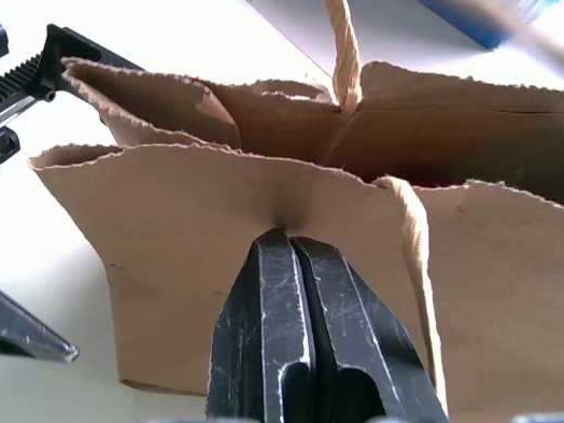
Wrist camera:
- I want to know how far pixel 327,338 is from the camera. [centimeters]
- 6.1 cm
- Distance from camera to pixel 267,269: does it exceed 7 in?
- no
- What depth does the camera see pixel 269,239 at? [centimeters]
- 8.2 cm
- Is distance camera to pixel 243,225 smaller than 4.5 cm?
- no
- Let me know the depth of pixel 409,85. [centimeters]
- 9.0 cm
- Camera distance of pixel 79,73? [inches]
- 3.6 in
